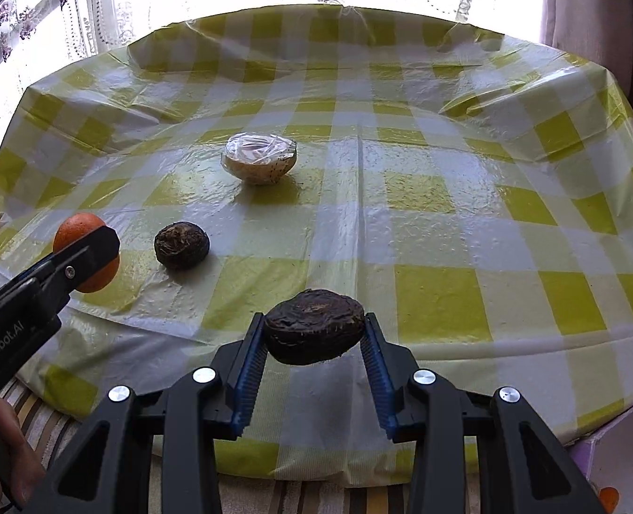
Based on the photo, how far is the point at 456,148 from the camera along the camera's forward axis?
0.960ft

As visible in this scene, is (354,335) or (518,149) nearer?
(354,335)

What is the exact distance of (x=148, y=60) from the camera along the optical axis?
425 millimetres

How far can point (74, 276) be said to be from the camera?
9.8cm

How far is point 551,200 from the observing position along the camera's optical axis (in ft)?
0.74

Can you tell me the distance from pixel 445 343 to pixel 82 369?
0.726 feet

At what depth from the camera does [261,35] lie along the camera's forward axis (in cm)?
42.7

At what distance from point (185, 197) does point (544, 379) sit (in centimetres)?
30.9

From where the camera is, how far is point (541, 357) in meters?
0.13

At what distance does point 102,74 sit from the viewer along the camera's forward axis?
353mm

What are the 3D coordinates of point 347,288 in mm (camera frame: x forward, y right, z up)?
(170, 18, -19)

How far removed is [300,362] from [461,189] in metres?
0.21

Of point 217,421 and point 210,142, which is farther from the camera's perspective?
point 210,142

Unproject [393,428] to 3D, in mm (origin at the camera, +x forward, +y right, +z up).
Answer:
(65, 20, -46)

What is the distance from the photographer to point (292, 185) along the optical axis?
0.24 meters

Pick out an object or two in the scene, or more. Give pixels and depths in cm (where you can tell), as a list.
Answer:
- purple-edged white box [628,479]
- dark wrinkled fruit [314,325]: 10.2 cm
- yellow checked tablecloth [430,221]: 20.7 cm

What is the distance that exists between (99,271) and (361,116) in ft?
1.16
